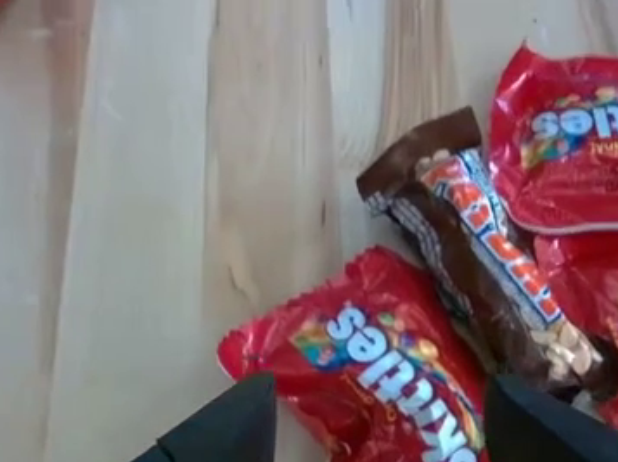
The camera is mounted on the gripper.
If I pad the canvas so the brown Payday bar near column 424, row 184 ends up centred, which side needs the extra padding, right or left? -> Right
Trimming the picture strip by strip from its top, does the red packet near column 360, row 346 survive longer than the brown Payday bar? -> Yes
